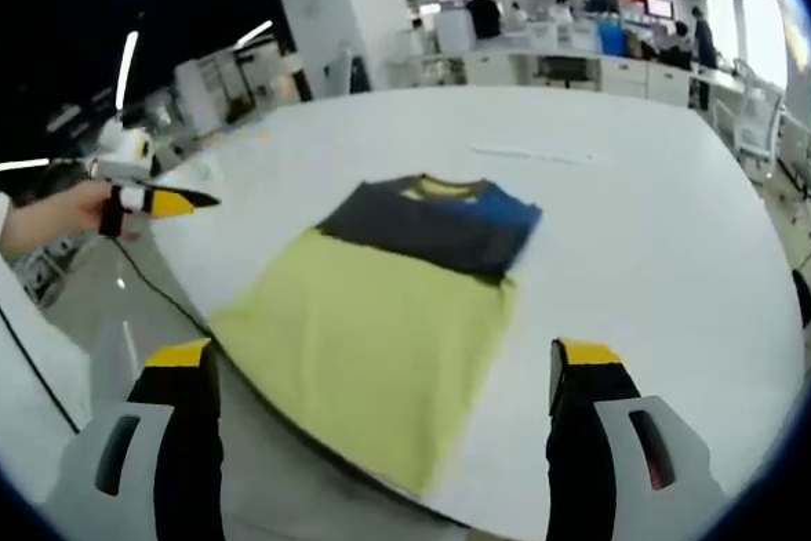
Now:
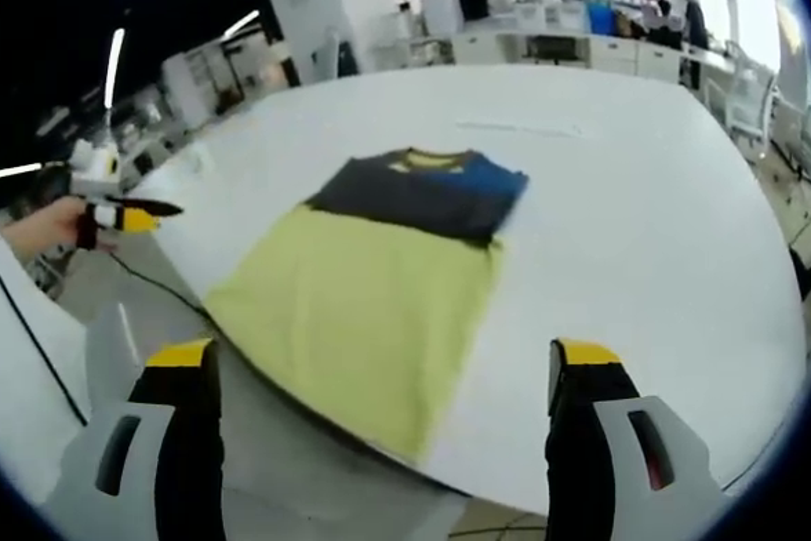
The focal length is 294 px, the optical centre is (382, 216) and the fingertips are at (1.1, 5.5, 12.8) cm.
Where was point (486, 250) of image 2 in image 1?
[498, 287]
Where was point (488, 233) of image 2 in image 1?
[501, 270]
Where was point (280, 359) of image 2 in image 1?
[288, 386]
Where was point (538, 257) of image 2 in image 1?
[550, 294]
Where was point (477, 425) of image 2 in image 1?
[485, 460]
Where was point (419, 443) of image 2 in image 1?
[425, 477]
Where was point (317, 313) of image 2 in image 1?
[326, 340]
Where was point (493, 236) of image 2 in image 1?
[505, 273]
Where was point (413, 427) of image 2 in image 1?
[420, 461]
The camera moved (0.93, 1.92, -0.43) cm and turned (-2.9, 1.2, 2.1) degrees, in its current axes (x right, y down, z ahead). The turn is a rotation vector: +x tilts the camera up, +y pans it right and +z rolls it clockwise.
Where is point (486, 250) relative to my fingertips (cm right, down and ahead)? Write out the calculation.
In image 1: (498, 287)
Lens distortion: too large to triangulate
Depth: about 31.4 cm
Right of the camera: about 11.6 cm
Down from the camera: about 3.8 cm
From the fingertips = (right, down, depth) - fingertips = (11.6, 3.8, 31.4) - (1.1, 5.5, 12.8) = (10.5, -1.7, 18.6) cm
Would the fingertips close on that exact spot? no
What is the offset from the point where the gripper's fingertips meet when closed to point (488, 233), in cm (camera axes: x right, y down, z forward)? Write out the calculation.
In image 1: (501, 270)
Lens distortion: too large to triangulate
Depth: about 32.0 cm
Right of the camera: about 12.1 cm
Down from the camera: about 2.0 cm
From the fingertips = (right, down, depth) - fingertips = (12.1, 2.0, 32.0) - (1.1, 5.5, 12.8) = (11.0, -3.5, 19.2) cm
Would the fingertips close on that exact spot? no
